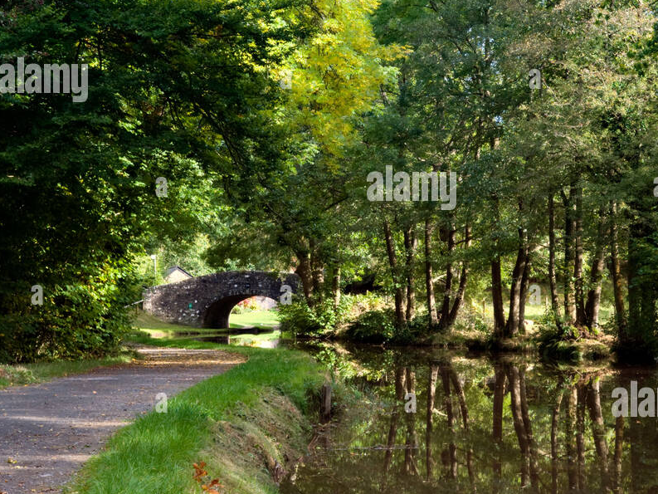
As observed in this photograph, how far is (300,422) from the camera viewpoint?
1322 cm

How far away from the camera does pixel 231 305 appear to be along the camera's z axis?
52.0m

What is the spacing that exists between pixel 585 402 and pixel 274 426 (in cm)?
851

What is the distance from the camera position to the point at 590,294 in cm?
2820

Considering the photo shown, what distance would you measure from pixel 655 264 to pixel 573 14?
25.8 ft

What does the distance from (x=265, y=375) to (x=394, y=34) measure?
80.0ft

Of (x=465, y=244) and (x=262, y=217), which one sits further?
(x=465, y=244)

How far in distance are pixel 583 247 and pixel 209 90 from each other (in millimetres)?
16050

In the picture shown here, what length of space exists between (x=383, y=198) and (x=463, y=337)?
21.1 ft

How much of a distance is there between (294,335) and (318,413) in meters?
23.0

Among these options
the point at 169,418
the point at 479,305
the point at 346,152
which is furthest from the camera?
the point at 479,305

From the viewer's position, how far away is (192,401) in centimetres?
1083

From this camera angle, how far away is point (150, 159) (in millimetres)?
16188

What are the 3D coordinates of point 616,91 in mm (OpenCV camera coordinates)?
(8446, -4572, 23609)

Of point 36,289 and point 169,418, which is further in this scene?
point 36,289

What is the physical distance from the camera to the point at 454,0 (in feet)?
91.7

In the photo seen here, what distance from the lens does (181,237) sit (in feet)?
69.7

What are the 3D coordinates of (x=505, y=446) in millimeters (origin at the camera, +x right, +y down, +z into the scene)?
(2865, 3231, 13284)

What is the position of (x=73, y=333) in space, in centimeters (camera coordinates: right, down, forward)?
(-534, 181, 1811)

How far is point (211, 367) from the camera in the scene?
16895 millimetres

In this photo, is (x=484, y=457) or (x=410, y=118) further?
(x=410, y=118)

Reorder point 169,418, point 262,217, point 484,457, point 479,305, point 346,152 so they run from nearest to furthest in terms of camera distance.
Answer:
point 169,418 → point 484,457 → point 262,217 → point 346,152 → point 479,305

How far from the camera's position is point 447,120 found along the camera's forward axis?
29479 millimetres
